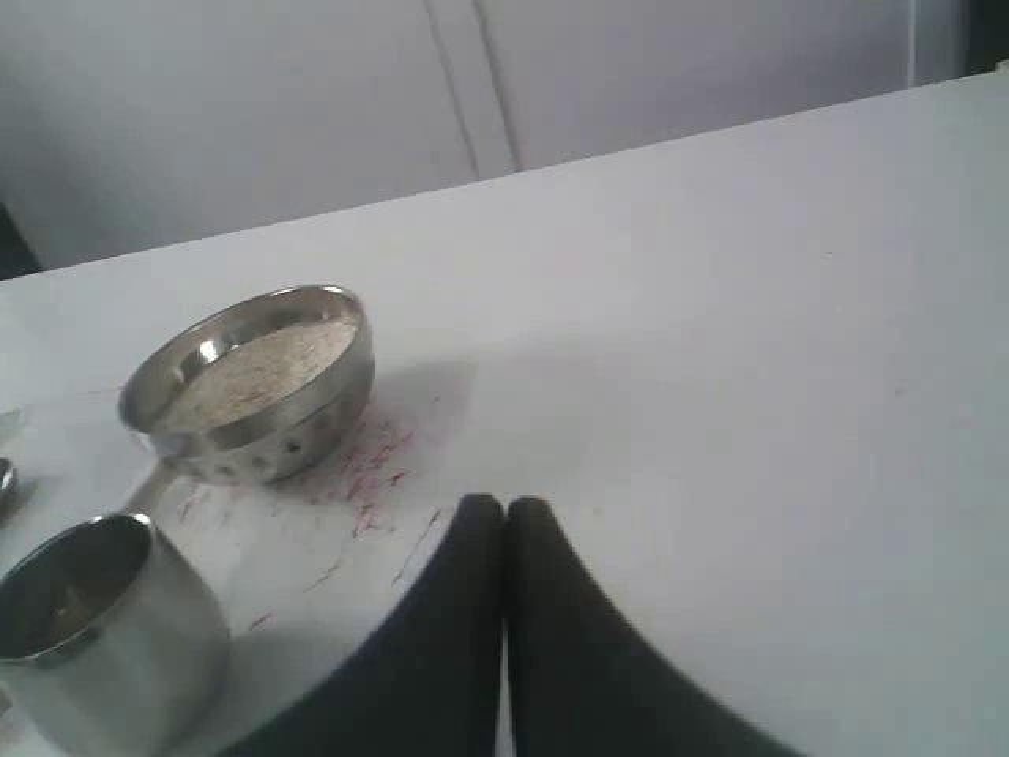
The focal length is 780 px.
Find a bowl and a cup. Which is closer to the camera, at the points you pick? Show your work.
Bowl: pixel (270, 434), depth ≈ 38.7 cm
Cup: pixel (128, 647), depth ≈ 27.9 cm
Comparison: 27.9 < 38.7
Closer: cup
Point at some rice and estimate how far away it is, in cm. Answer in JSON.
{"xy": [260, 371], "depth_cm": 44.8}
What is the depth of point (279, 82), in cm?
102.6
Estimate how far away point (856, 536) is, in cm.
30.5
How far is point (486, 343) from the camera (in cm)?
50.9
